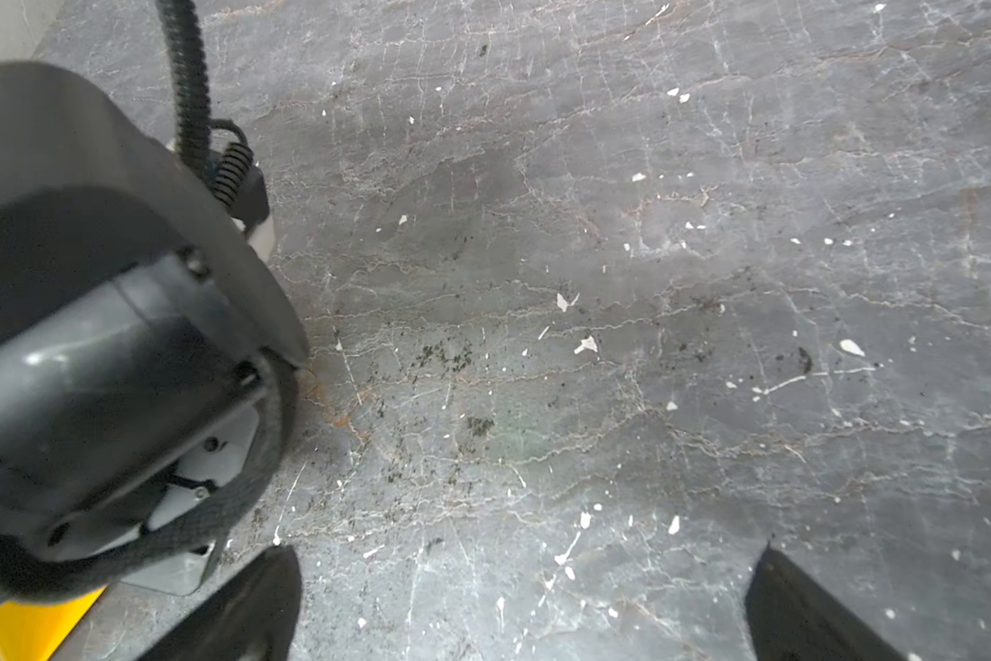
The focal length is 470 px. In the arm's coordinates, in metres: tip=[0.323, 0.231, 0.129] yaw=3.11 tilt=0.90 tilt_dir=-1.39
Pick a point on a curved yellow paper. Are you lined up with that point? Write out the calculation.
Curved yellow paper: pixel (27, 628)
Going straight down, the gripper lands at: (590, 541)
Offset right in the picture ≈ -0.299 m
Offset up in the picture ≈ -0.040 m
Picture right, in the arm's axes = (cos(yaw), sin(yaw)) = (cos(3.11), sin(3.11)) = (-1.000, 0.032)
Picture up, in the arm's axes = (-sin(yaw), cos(yaw)) = (-0.032, -1.000)
Move = offset right × picture right + offset up × picture up = -0.299 × (-1.000, 0.032) + (-0.040) × (-0.032, -1.000) = (0.300, 0.030) m
Goal = tip + move = (0.323, 0.231) + (0.300, 0.030) = (0.623, 0.261) m
Distance to move = √(0.300² + 0.030²) = 0.301 m
Lined up (within 0.02 m)? 0.301 ≥ 0.02, so no
